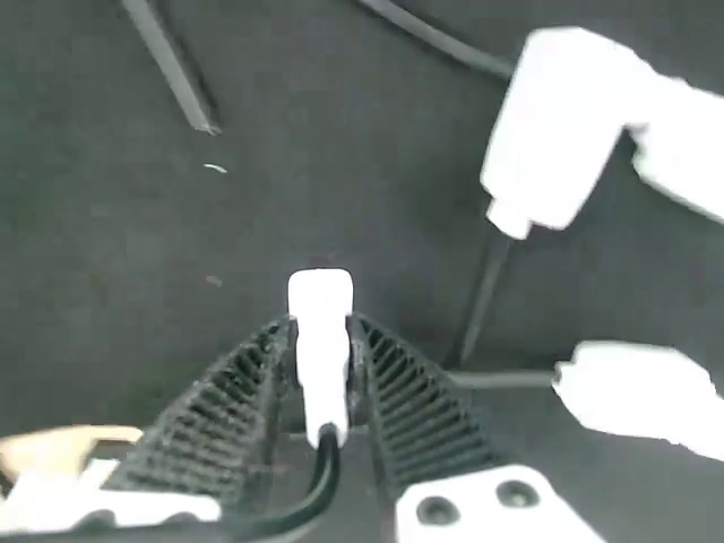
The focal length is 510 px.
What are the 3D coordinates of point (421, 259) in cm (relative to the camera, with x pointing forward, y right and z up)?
(17.9, 2.3, 0.2)

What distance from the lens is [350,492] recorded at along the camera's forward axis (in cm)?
21.1

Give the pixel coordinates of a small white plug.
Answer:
(319, 312)

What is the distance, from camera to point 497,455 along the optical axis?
8.5cm

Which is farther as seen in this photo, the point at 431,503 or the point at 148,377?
the point at 148,377

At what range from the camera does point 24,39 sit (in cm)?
14.3

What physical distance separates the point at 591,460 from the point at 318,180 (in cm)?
16.7

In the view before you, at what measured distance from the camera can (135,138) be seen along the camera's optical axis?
0.155 m

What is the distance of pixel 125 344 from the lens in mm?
178

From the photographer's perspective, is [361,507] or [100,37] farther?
[361,507]

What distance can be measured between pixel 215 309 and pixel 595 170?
0.423 ft

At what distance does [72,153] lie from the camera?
0.155 metres

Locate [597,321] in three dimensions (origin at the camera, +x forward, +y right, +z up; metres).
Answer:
(0.198, 0.093, -0.022)

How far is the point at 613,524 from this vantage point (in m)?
0.233

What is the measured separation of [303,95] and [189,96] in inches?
1.31

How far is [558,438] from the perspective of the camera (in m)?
0.214

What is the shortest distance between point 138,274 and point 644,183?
0.176m

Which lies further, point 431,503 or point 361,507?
point 361,507
